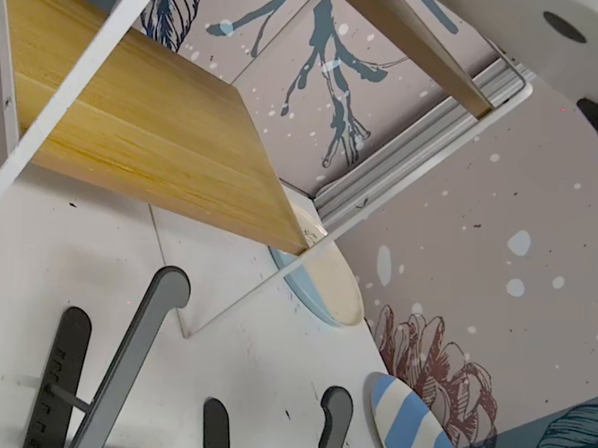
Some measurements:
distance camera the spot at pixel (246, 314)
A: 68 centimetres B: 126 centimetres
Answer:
A
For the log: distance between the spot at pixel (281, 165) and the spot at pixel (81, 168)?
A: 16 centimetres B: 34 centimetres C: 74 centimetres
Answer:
C
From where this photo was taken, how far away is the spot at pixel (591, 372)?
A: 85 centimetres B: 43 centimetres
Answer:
A
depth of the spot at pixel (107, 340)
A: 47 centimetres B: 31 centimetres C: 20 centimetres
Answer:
A
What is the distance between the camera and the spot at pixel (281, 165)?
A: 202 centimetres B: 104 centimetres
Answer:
B
